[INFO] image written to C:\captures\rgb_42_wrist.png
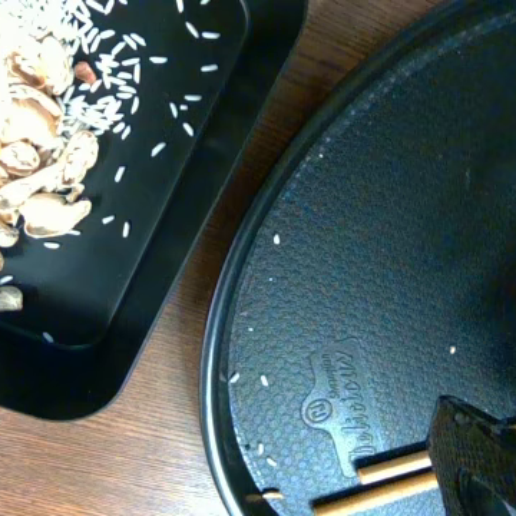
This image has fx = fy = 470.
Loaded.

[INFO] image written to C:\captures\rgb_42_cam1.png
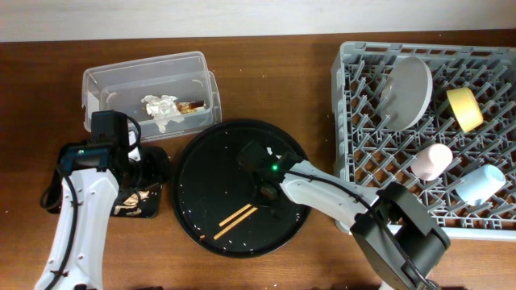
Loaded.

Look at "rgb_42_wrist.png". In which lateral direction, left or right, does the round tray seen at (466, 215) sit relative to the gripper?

right

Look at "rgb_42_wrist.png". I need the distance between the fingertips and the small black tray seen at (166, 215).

0.121 m

